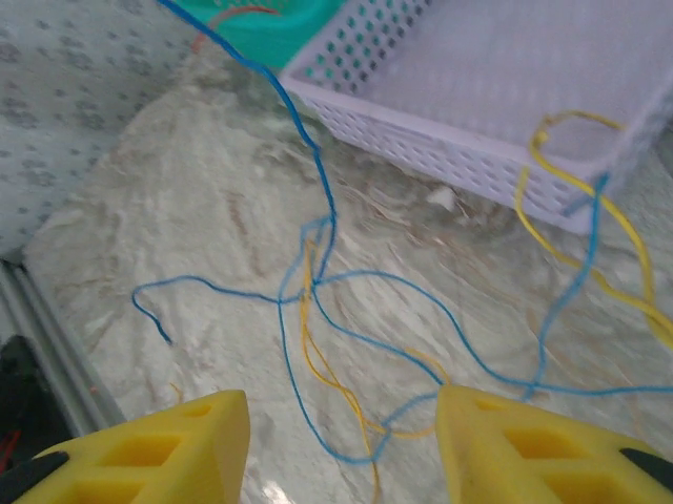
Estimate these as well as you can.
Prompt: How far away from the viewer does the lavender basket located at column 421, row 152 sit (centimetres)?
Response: 28.8

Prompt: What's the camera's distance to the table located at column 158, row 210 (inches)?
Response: 18.7

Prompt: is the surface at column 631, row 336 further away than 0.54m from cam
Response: no

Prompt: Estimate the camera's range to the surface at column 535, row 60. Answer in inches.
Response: 12.9

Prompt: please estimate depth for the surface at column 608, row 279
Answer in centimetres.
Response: 23.4

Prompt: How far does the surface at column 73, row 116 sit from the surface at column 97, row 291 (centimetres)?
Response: 32.6

